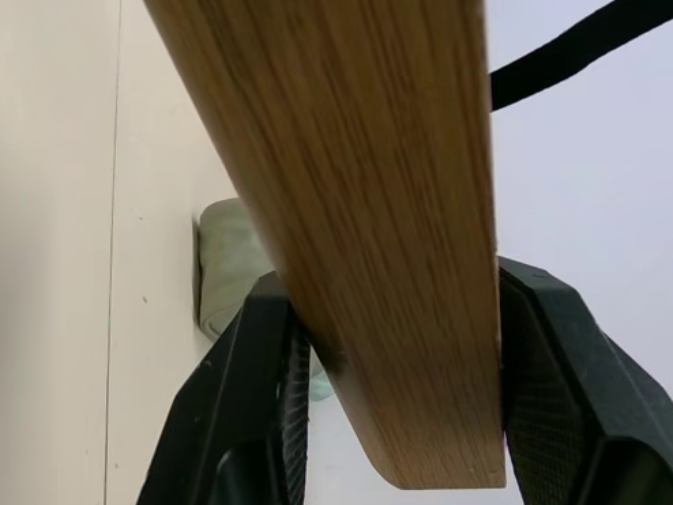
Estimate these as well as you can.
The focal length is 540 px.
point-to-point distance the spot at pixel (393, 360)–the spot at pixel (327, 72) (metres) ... 0.042
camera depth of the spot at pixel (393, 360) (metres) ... 0.076
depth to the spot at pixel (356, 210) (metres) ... 0.060
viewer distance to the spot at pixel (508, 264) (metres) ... 0.083
